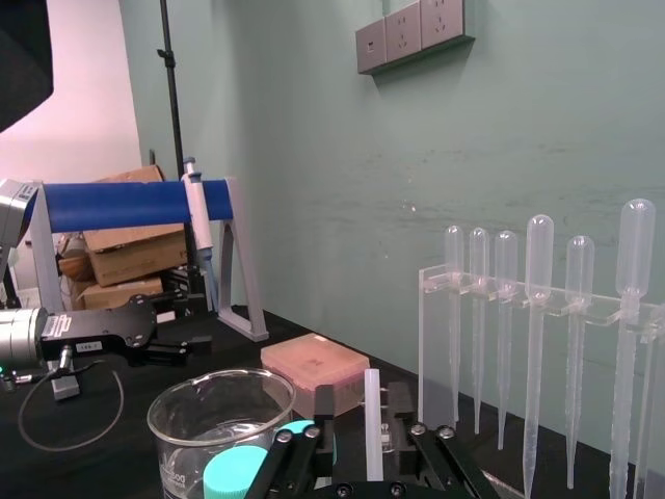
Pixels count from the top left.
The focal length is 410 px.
Tell me if point (60, 303) is beyond 1200 millimeters from the camera.

No

Tell me if point (190, 414) is beyond 100 millimeters from the camera.

Yes

Tell me if point (130, 82) is beyond 5700 millimeters from the camera.

No

Tell me if point (581, 168) is beyond 1000 millimeters from the camera.

No

